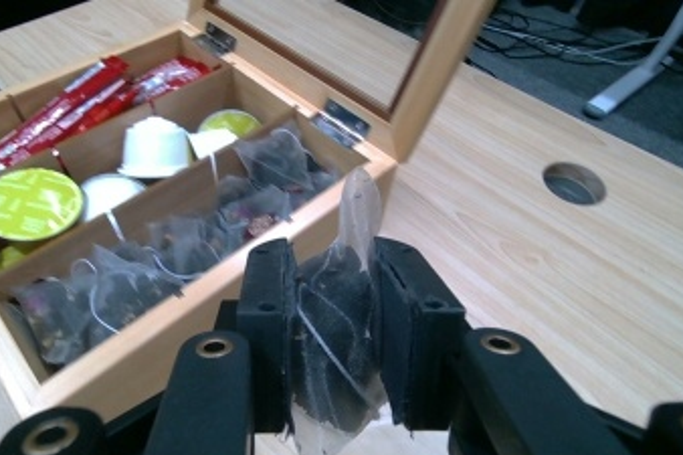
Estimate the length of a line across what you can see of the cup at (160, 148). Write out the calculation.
Real span ≈ 4.1 cm
Edges: (124, 148), (188, 148)
Span in pixels = 188 − 124 = 64 px
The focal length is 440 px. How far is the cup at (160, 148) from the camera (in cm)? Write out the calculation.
Depth = focal length × real span ÷ span in pixels = 440 × 4.1 ÷ 64 = 28.2 cm
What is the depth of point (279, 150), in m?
0.27
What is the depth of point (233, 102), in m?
0.34
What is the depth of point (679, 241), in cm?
32.8
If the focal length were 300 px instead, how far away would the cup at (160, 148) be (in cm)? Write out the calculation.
Depth = focal length × real span ÷ span in pixels = 300 × 4.1 ÷ 64 = 19.2 cm
